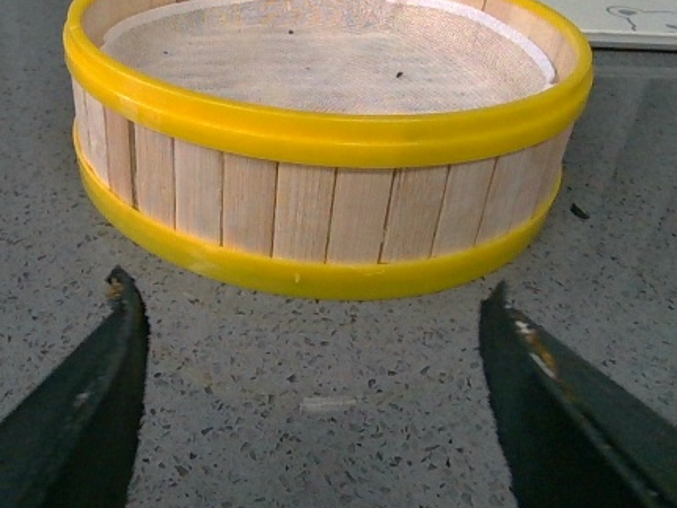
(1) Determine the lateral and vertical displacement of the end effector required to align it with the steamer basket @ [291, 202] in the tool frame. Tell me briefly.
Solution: Shift 0.4 centimeters to the right and 3.2 centimeters down.
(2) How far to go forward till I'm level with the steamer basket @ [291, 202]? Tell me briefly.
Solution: About 8.9 centimeters, forward only.
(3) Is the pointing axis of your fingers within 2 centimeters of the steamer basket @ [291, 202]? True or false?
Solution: False.
